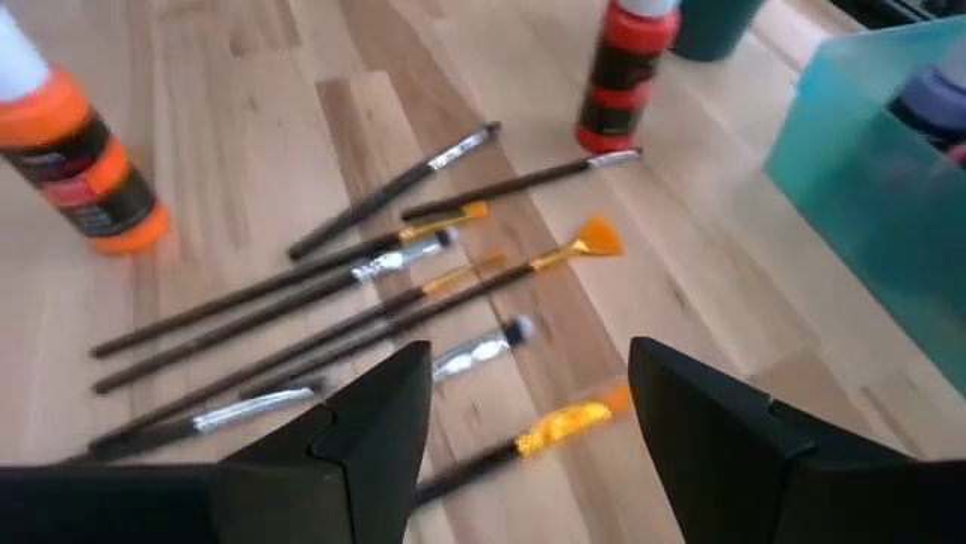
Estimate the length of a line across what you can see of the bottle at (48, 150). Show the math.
Real size ≈ 3.4 cm
Endpoints: (22, 176), (92, 109)
Size in the image = √((92 - 22)² + (176 - 109)²) = 97 px
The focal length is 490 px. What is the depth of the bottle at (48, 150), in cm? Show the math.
Depth = focal length × real size / size in the image = 490 × 3.4 / 97 = 17.2 cm
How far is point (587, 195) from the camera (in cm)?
25.6
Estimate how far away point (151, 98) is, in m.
0.277
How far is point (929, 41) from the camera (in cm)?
25.0
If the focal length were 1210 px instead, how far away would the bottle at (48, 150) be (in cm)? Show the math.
Depth = focal length × real size / size in the image = 1210 × 3.4 / 97 = 42.4 cm
